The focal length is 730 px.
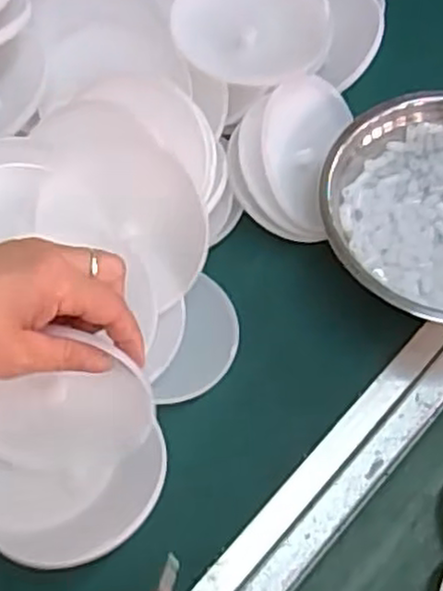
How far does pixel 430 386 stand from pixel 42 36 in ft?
1.25

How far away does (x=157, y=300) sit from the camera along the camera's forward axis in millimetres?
466

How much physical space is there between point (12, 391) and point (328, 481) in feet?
0.70

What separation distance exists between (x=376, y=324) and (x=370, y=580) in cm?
17.7

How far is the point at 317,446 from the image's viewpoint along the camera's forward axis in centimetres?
49.2

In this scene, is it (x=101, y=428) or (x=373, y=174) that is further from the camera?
(x=373, y=174)

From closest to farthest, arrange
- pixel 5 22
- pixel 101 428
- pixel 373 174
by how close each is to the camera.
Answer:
pixel 101 428
pixel 5 22
pixel 373 174

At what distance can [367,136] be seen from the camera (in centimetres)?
54.6

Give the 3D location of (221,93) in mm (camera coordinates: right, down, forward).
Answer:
(0, -139, 513)

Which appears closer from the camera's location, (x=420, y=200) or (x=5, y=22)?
(x=5, y=22)

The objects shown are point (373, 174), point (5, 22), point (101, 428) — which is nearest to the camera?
point (101, 428)

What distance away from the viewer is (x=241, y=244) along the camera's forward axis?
555 millimetres

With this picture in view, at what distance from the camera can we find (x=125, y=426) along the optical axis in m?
0.42

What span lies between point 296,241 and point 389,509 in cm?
20.6

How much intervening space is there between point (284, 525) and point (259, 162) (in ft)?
0.84

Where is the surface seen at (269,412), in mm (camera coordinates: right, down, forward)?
(33, 82, 507)

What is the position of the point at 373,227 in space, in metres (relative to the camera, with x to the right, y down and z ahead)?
(0.111, -0.049, 0.534)

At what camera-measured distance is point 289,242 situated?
1.817 ft

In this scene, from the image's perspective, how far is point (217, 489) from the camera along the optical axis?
482mm

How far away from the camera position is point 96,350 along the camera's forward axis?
38.1cm

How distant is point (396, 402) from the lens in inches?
19.95

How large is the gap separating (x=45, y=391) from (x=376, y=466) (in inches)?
8.96
